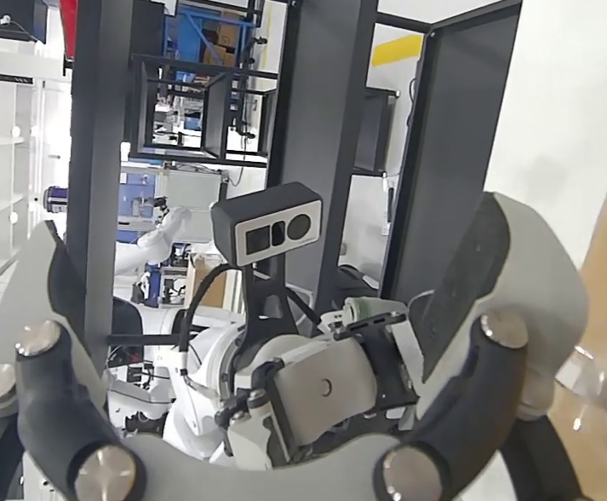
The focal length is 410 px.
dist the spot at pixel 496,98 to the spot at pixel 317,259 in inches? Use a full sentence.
The direct distance between the spot at pixel 496,98 and the spot at pixel 317,259 works out to 18.2 inches.
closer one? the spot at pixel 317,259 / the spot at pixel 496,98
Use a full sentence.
The spot at pixel 317,259 and the spot at pixel 496,98 differ in depth, and the closer of them is the spot at pixel 317,259.
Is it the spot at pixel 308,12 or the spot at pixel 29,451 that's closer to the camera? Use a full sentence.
Measured from the camera, the closer of the spot at pixel 308,12 and the spot at pixel 29,451 is the spot at pixel 29,451.
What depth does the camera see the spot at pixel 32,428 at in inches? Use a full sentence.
The depth at the spot at pixel 32,428 is 2.6 inches.
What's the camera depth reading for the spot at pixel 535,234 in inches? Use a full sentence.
As far as I can tell, the spot at pixel 535,234 is 3.2 inches from the camera.
